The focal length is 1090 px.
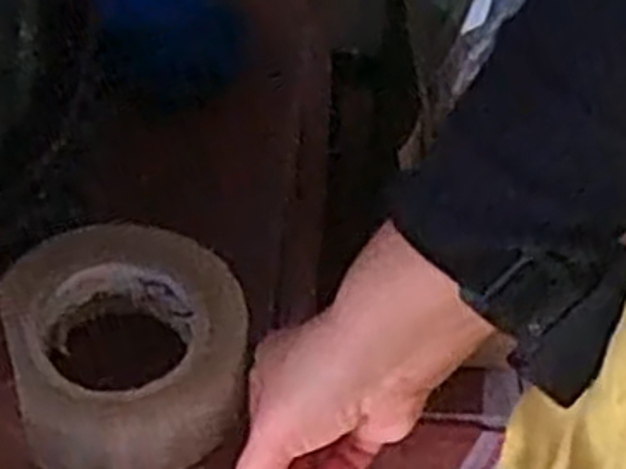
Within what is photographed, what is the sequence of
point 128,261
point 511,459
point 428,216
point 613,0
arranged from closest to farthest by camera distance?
point 613,0, point 428,216, point 128,261, point 511,459

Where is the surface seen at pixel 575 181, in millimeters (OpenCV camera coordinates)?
(95, -19, 401)

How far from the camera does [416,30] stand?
92.6 cm

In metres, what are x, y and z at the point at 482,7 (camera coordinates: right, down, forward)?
(0.121, -0.163, 0.798)

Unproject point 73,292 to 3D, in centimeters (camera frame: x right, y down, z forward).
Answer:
(-11.8, 2.9, 53.7)

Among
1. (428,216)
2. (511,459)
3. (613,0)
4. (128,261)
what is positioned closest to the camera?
(613,0)

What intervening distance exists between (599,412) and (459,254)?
0.276 feet

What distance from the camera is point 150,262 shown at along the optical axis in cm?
53.6

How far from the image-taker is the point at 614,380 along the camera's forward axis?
41.5 cm

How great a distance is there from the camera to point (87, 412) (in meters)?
0.481

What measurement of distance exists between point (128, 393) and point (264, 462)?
6.9 cm

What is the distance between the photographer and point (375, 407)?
458mm

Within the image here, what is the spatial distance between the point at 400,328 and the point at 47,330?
0.645 feet

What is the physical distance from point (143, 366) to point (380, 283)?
361mm

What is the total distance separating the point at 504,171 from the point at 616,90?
49 mm

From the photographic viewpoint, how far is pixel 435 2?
0.925 meters

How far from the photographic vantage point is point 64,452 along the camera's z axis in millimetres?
494

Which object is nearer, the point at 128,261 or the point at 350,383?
the point at 350,383

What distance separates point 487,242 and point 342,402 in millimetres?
95

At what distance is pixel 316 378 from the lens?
0.451 m

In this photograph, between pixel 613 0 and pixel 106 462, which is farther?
pixel 106 462

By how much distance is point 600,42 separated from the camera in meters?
0.387
